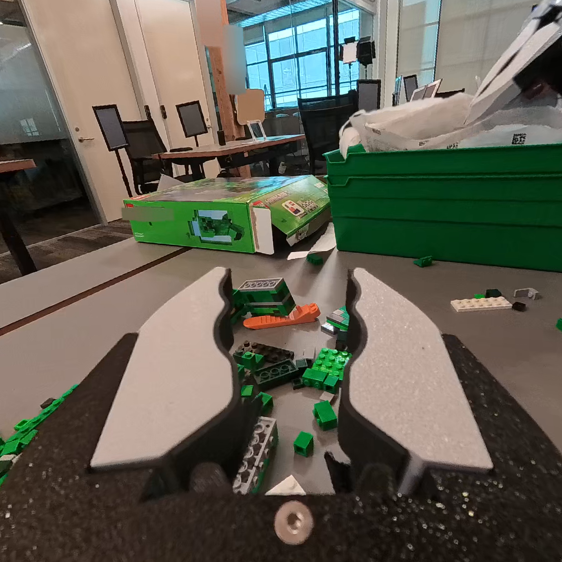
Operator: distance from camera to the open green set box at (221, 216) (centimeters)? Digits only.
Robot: 48.8
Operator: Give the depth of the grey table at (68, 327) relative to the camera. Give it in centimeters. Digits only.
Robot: 35.1
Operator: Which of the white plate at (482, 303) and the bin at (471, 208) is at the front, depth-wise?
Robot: white plate
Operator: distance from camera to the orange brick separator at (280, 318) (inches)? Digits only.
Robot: 12.2
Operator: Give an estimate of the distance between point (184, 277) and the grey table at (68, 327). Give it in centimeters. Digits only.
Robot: 14.2
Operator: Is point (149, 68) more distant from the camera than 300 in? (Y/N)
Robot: N.
